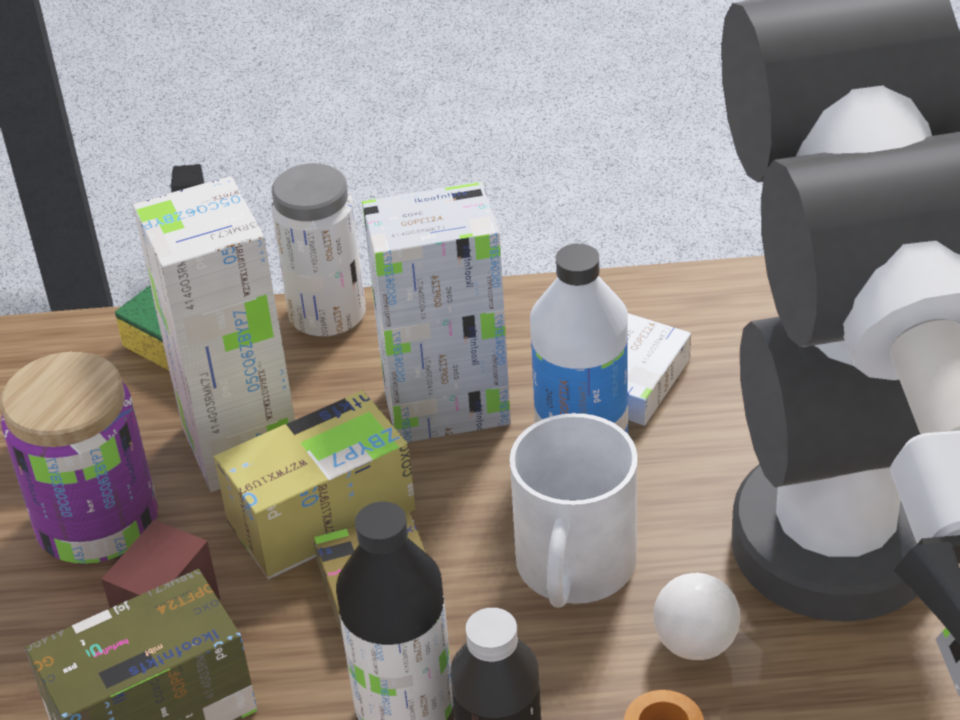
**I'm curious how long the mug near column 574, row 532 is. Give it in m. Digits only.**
0.13

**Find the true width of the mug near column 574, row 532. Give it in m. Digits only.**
0.08

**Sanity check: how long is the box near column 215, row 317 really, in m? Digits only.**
0.19

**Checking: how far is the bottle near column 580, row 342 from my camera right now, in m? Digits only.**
1.29

